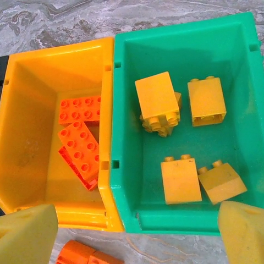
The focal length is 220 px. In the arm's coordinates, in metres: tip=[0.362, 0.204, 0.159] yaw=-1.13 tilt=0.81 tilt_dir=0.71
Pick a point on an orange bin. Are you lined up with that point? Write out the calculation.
Orange bin: at (41, 165)
Spot straight below the gripper: (168, 209)
Error right in the image ≈ -0.150 m
Error up in the image ≈ 0.050 m
Image right, in the arm's axes = (cos(yaw), sin(yaw)) = (cos(-1.13), sin(-1.13)) = (0.427, -0.904)
Image up, in the arm's axes = (-sin(yaw), cos(yaw)) = (0.904, 0.427)
Move = error right × image right + error up × image up = -0.150 × (0.427, -0.904) + 0.050 × (0.904, 0.427) = (-0.019, 0.157) m
Goal = tip + move = (0.362, 0.204) + (-0.019, 0.157) = (0.343, 0.361) m
Length of the move = √((-0.019)² + 0.157²) = 0.158 m
Lined up (within 0.02 m)? 0.158 ≥ 0.02, so no
